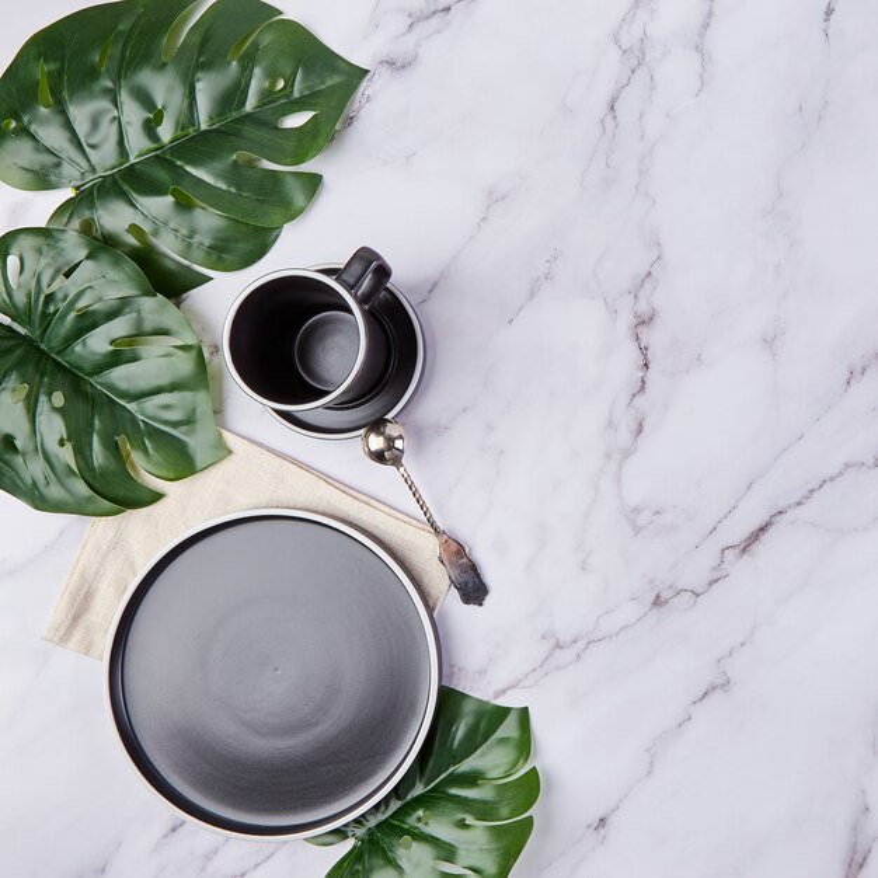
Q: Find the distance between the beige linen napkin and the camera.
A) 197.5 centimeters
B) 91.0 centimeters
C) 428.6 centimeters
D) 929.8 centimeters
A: B
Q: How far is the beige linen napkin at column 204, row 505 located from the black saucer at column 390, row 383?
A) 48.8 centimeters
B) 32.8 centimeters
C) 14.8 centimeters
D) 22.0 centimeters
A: C
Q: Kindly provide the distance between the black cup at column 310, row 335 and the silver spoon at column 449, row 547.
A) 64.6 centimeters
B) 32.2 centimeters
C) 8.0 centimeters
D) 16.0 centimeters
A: D
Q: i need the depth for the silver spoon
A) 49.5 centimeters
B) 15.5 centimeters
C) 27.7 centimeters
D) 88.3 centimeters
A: D
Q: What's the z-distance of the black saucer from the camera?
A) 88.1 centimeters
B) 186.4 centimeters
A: A
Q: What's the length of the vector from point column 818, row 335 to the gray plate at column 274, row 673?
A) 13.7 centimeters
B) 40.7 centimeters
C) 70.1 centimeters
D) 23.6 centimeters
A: B
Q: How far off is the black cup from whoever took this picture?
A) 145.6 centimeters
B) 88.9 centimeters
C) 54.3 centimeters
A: B
